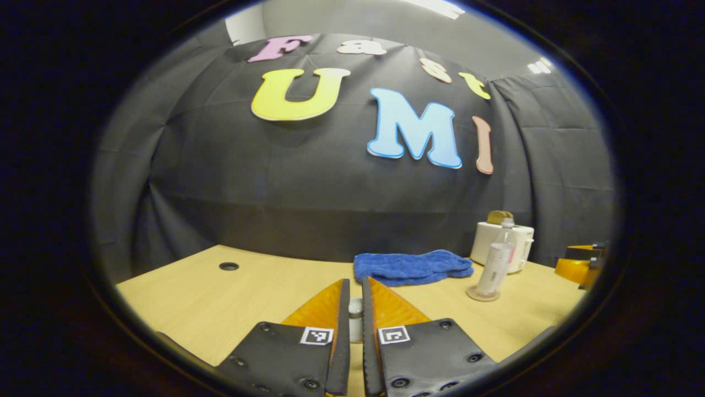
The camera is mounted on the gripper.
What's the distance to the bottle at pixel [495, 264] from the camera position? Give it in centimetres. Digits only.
25.4
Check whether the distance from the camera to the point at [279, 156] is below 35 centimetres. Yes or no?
no
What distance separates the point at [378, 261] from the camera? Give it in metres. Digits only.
0.502
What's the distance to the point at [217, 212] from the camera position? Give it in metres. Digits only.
0.465
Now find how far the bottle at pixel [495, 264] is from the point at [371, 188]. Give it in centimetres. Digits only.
41.7
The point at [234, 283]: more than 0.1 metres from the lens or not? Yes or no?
yes
